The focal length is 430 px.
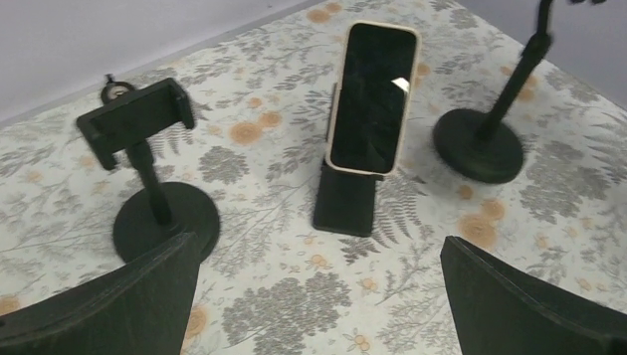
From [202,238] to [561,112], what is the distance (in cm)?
55.1

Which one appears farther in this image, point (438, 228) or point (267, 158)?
point (267, 158)

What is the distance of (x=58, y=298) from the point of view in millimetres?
91

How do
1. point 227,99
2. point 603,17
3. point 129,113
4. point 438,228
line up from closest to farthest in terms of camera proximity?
point 129,113 < point 438,228 < point 227,99 < point 603,17

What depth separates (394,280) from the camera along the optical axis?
1.492 ft

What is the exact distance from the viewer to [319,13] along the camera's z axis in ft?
2.44

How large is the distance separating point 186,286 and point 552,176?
0.56 meters

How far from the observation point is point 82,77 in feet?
1.95

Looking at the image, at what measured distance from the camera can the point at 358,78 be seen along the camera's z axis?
1.403 ft

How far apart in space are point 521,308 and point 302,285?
371mm

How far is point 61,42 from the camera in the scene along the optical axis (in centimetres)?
54.6

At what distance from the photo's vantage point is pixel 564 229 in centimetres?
50.9

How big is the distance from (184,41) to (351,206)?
37.8cm

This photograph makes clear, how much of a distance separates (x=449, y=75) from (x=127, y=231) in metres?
0.51

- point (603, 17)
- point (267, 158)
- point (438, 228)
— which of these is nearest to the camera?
point (438, 228)

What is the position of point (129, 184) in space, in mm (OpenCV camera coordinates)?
(-214, 8, 506)

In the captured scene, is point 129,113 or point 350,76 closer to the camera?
point 129,113

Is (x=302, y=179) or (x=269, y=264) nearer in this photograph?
(x=269, y=264)

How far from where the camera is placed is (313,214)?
0.50m

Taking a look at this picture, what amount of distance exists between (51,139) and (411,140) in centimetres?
45.8

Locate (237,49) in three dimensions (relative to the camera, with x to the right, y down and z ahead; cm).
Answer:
(-11.6, -19.7, 66.7)

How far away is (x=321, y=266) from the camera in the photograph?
45.9 cm

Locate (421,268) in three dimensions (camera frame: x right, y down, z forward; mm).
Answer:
(119, 101, 464)
